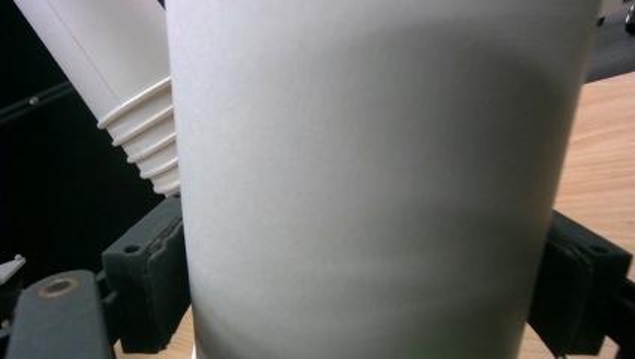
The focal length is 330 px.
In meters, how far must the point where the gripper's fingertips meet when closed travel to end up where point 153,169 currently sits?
0.15

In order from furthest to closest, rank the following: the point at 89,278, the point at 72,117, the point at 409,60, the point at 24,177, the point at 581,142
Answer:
the point at 72,117
the point at 24,177
the point at 581,142
the point at 89,278
the point at 409,60

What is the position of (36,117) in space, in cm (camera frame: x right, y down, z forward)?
(-98.4, -22.2, 113.5)

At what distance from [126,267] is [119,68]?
0.17 metres

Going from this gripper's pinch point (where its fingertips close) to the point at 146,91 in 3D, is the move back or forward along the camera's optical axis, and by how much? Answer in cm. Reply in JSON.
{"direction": "forward", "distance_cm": 7.9}

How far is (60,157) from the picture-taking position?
1177mm

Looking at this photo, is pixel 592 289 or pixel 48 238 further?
pixel 48 238

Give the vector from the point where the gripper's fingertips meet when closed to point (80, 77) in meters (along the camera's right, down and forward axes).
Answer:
(-0.151, -0.071, 0.082)

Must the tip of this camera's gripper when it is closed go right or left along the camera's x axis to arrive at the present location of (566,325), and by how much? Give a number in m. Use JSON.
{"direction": "right", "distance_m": 0.043}

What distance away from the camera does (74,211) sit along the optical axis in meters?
1.19

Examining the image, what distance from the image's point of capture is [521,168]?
50 mm

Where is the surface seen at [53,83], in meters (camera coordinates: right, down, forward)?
(-0.965, -0.358, 1.183)

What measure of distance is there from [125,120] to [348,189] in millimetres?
199

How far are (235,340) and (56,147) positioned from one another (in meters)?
1.45

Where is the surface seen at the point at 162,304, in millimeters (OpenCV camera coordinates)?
(-32, 26, 68)

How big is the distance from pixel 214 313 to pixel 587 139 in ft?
1.25

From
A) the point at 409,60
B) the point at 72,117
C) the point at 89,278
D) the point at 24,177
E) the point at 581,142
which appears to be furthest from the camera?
the point at 72,117

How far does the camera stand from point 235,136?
51mm

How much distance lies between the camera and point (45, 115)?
1.16 metres

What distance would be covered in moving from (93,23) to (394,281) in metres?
0.22

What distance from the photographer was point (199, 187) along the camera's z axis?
58 mm

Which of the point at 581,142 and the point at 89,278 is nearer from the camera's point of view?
the point at 89,278

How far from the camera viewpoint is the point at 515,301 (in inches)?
2.39

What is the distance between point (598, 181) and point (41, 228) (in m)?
1.48

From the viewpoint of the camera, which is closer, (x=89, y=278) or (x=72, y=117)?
(x=89, y=278)

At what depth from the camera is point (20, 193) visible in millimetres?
1089

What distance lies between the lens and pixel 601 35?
5.151 ft
